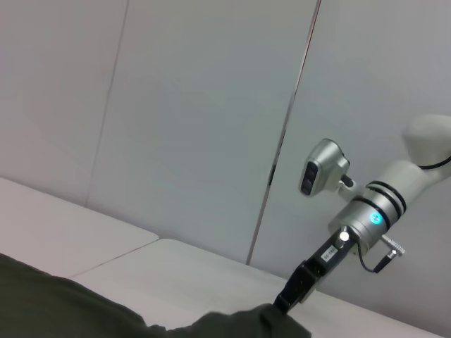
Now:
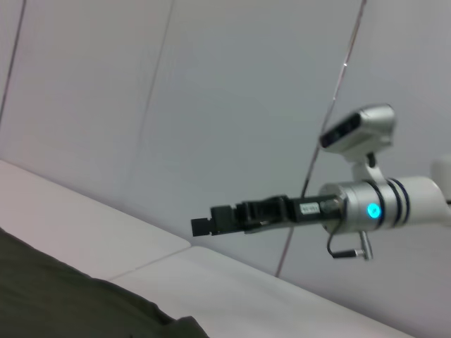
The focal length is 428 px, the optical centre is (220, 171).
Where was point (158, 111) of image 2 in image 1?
[119, 102]
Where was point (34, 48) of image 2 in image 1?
out of view
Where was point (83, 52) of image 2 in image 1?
[38, 44]
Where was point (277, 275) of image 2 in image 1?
[247, 263]
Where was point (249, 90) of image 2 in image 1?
[211, 77]
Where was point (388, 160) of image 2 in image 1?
[352, 142]
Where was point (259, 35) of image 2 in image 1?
[219, 20]
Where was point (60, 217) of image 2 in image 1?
[19, 216]
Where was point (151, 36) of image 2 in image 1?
[108, 25]
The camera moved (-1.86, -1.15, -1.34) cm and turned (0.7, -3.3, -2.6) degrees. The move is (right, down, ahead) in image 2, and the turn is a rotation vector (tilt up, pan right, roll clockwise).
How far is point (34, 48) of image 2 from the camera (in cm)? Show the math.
In image 1: out of view, so can't triangulate
Depth by eye ≈ 101.3 cm
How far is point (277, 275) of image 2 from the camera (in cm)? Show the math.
In image 1: (247, 263)
Lens distortion: small
Corrected for the turn = (247, 263) rotated by (-0.7, 3.3, 2.6) degrees = (268, 271)
Parallax in x = 268 - 277 = -9 px, too small to triangulate
Depth by eye ≈ 82.8 cm
